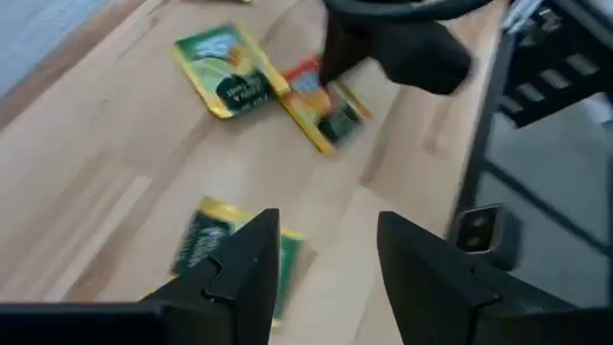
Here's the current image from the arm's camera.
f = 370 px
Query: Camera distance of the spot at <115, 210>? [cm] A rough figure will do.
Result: Around 23 cm.
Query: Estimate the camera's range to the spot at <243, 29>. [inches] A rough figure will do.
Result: Around 12 in.
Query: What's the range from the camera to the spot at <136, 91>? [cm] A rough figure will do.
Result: Around 26 cm.
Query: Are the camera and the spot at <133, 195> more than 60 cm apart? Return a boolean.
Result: False
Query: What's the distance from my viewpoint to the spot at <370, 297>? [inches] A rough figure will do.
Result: Around 11 in.
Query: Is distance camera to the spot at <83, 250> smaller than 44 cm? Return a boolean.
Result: True
